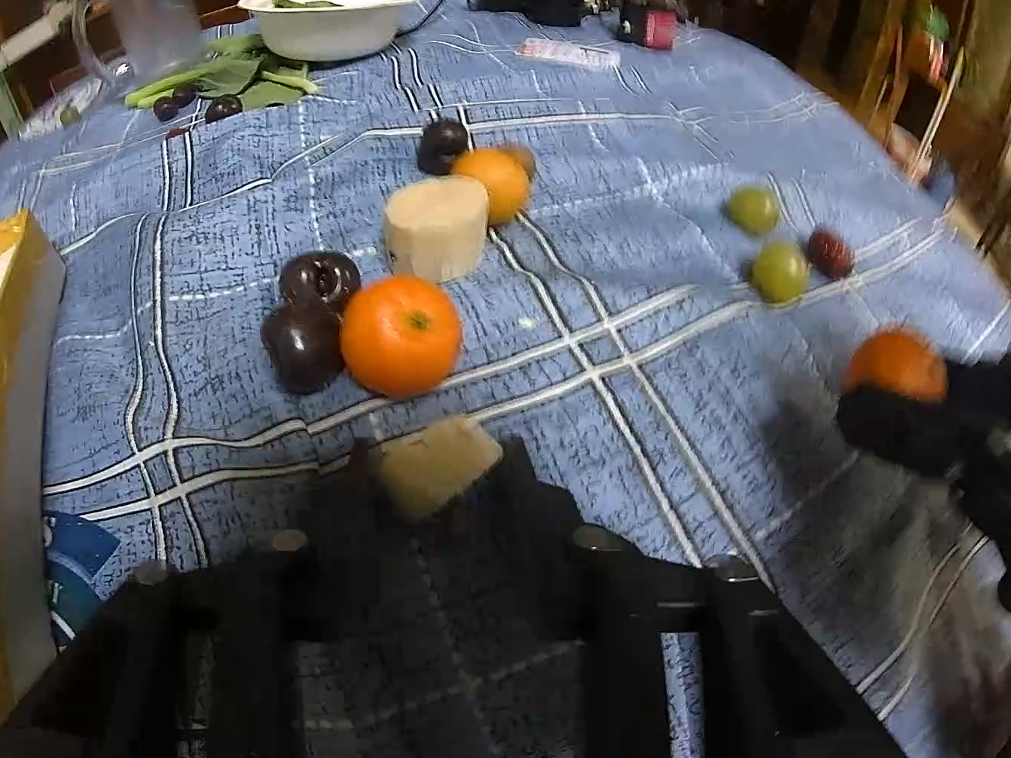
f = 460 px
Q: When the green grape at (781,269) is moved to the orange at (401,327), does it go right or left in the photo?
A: Left.
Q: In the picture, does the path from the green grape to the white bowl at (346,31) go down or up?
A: Up.
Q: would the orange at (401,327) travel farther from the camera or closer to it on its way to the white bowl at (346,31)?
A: Farther.
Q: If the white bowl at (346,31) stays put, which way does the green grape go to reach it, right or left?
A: Left.
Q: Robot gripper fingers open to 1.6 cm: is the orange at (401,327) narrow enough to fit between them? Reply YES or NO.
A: NO.
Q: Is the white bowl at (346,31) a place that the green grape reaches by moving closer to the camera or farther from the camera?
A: Farther.
